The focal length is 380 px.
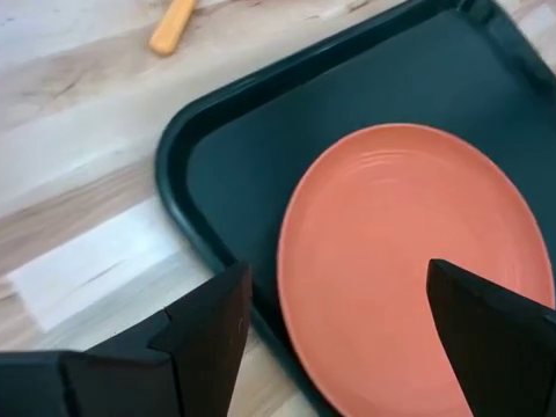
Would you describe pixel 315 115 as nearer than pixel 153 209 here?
No

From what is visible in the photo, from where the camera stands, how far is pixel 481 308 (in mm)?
75

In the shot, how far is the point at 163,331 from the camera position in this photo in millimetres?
66

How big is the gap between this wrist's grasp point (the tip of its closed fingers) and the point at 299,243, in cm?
17.6

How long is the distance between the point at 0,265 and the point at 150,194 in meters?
0.100

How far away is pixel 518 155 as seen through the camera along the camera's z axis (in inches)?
15.91

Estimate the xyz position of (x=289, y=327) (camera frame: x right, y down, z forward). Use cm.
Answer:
(0.8, 7.9, 24.8)

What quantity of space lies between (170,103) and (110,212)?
0.326ft

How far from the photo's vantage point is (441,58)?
1.356 ft

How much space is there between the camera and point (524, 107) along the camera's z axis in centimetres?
43.2

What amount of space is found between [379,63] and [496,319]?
1.192 ft

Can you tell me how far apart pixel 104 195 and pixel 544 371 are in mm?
275

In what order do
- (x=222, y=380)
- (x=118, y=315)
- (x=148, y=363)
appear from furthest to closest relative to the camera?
1. (x=118, y=315)
2. (x=222, y=380)
3. (x=148, y=363)

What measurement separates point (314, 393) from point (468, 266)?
0.603 ft

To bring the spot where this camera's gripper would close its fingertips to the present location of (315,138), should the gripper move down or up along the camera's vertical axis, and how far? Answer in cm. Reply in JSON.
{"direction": "up", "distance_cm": 8.3}

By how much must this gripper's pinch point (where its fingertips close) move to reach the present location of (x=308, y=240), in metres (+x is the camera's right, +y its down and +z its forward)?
(0.006, 0.004, 0.181)

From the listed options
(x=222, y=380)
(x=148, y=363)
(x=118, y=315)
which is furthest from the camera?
(x=118, y=315)

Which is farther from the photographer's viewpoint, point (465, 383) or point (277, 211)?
point (277, 211)

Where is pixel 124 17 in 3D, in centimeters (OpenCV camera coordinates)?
(-12.5, -15.7, 31.7)

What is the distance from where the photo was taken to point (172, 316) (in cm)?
7.2

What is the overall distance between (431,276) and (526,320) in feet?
0.119

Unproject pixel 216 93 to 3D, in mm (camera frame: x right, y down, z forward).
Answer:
(-48, -91, 301)

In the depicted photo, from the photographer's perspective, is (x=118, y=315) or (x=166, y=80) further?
(x=166, y=80)

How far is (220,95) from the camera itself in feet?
0.990

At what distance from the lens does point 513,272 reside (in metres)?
0.328

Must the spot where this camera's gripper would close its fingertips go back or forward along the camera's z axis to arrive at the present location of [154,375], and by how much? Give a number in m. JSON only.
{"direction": "back", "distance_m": 0.055}

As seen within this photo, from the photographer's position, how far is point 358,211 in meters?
0.316
